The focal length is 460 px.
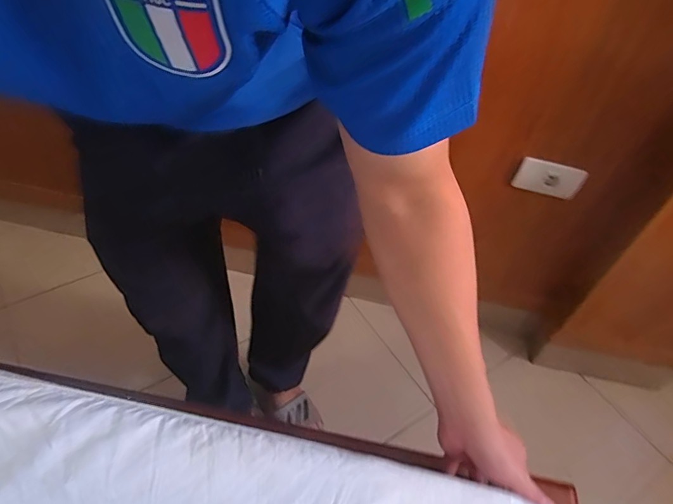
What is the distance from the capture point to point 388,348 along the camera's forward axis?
1.199m

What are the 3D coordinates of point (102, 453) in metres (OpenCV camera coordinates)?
(-0.208, 0.179, 0.409)

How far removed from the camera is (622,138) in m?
0.783

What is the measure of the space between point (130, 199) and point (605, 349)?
1.091 meters

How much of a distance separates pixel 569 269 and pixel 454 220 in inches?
30.37

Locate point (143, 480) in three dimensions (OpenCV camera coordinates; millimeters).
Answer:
(-169, 200, 404)

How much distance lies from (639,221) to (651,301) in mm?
209

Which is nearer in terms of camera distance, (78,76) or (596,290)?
(78,76)

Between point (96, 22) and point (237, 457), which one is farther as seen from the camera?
point (237, 457)

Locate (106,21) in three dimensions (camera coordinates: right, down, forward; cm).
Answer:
(-11.1, -11.1, 22.2)

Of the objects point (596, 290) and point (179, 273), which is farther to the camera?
point (596, 290)

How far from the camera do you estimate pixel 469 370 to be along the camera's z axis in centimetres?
42.3

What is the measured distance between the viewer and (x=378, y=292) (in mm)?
1274

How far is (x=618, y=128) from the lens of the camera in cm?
77.6

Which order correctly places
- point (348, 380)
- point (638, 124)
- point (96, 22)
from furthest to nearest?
point (348, 380), point (638, 124), point (96, 22)

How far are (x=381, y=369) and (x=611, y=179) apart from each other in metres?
0.669

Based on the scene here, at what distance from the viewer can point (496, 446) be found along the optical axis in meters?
0.441

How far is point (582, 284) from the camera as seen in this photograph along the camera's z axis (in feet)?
3.355

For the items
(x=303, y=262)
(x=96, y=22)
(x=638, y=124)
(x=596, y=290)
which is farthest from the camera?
(x=596, y=290)

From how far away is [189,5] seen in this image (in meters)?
0.202

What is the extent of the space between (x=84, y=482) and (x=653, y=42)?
0.903 meters

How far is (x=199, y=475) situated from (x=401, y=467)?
0.184 m

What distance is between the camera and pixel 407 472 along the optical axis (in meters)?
0.428
